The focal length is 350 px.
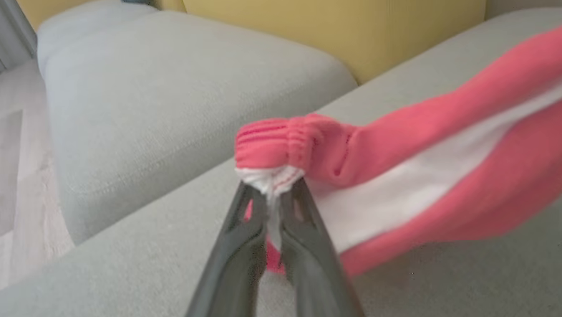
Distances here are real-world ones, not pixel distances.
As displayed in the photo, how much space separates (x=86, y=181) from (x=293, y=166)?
513 mm

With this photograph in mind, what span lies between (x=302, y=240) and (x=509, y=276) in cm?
21.0

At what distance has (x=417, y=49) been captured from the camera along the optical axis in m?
0.65

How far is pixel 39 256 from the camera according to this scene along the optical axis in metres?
0.91

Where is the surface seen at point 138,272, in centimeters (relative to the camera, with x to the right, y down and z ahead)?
(-12.3, 9.8, 29.9)

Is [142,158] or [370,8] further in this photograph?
[370,8]

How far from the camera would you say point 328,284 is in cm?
6.6

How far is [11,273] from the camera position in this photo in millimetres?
869

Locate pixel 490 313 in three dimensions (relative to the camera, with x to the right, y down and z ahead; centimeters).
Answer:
(12.3, 9.2, 20.9)

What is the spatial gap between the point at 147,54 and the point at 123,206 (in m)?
0.49

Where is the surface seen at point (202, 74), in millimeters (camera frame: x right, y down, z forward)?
(-149, -161, 660)

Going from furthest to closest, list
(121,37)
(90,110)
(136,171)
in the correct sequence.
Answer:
(121,37), (90,110), (136,171)

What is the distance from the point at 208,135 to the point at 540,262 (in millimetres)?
439

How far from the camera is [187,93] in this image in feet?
2.01

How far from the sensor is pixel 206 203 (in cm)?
35.7

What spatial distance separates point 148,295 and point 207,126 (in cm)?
32.2

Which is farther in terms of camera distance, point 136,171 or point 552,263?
point 136,171

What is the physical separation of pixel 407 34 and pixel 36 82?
8.391ft

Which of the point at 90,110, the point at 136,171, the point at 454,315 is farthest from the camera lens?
the point at 90,110

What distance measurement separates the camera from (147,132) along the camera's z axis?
1.806 ft

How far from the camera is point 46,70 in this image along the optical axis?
1145mm

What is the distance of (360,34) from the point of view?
0.66 metres

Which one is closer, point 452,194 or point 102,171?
point 452,194
